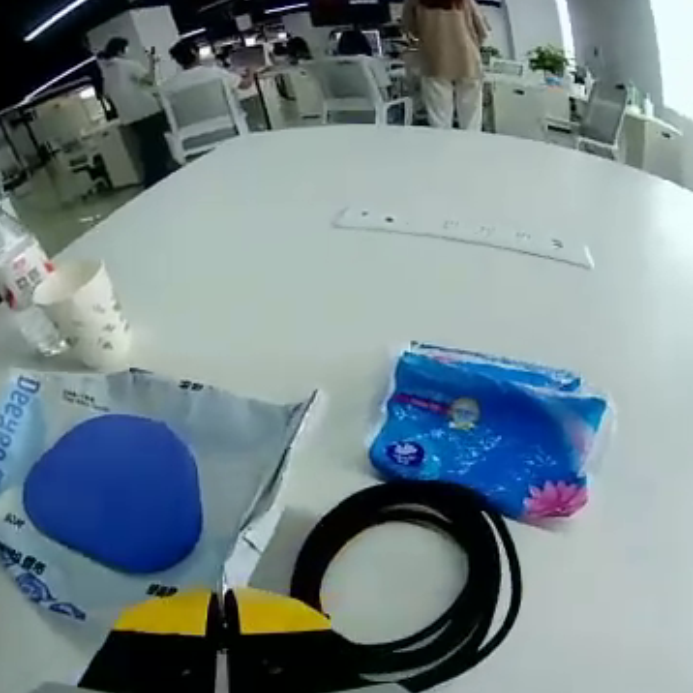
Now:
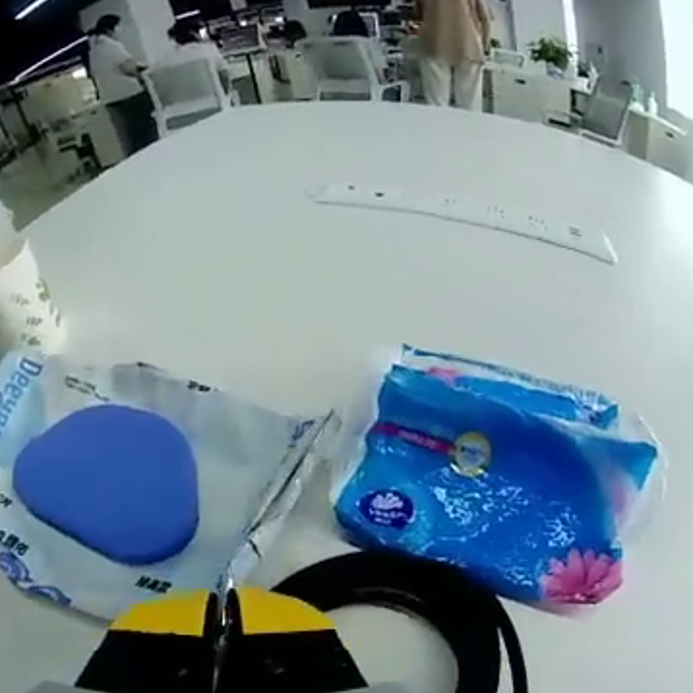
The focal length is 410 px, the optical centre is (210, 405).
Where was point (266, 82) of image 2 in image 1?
[273, 101]
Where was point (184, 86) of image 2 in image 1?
[199, 106]
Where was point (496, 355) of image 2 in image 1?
[484, 346]
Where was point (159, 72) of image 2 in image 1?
[176, 92]
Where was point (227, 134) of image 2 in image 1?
[244, 161]
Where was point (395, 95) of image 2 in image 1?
[399, 112]
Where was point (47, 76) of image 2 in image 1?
[55, 97]
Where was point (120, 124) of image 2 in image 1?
[133, 145]
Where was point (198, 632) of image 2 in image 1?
on the gripper
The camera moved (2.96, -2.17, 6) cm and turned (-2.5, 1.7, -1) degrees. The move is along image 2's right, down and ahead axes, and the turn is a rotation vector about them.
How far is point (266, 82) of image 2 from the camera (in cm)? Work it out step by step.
Match in image 1: (273, 101)
Lens distortion: too large to triangulate
Depth by eye ≈ 298.4 cm
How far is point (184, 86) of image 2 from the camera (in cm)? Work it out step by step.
Match in image 1: (199, 106)
Lens distortion: too large to triangulate
Depth by eye ≈ 175.3 cm
